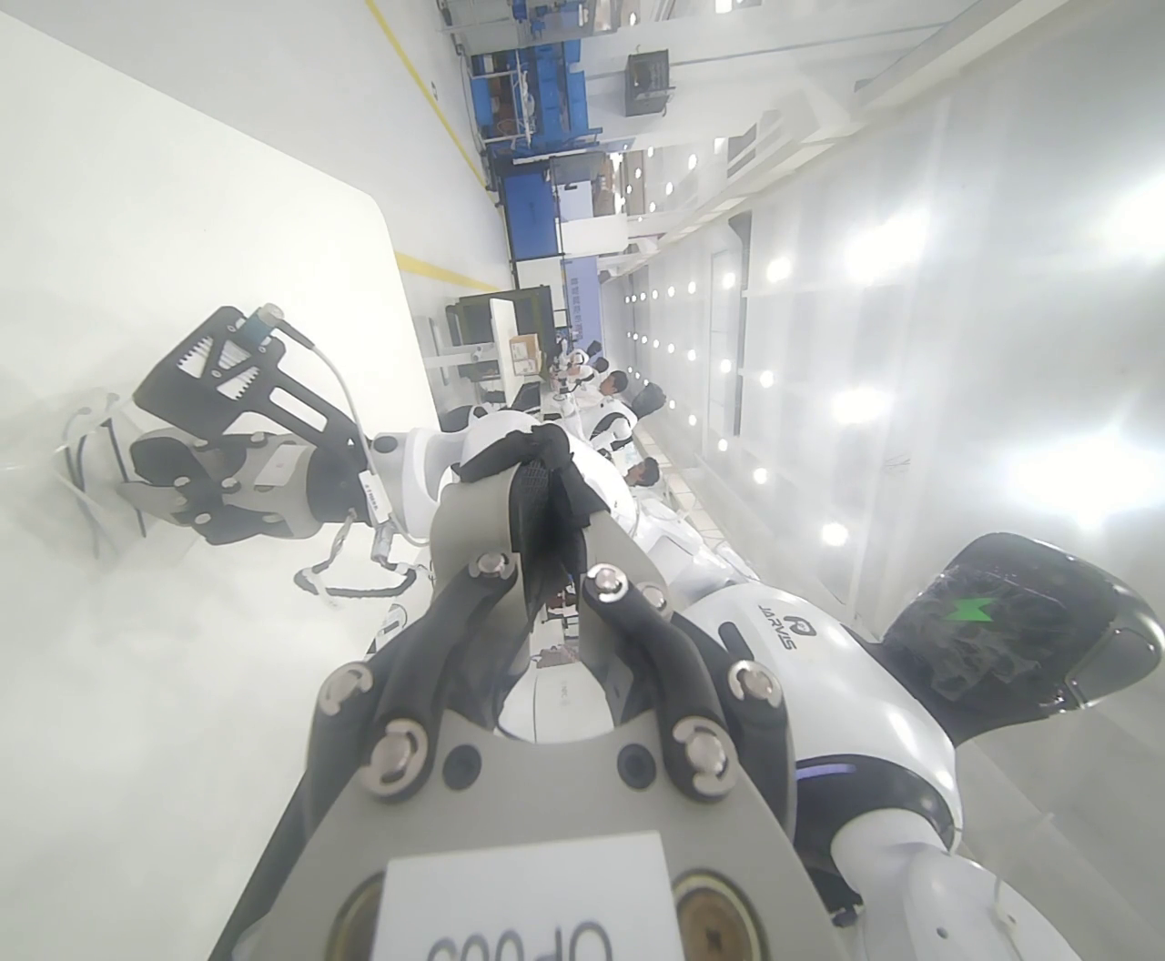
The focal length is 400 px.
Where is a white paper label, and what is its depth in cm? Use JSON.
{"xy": [596, 899], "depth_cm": 4.7}
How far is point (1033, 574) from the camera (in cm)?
46.6
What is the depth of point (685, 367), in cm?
672.9
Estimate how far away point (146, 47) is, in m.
1.040
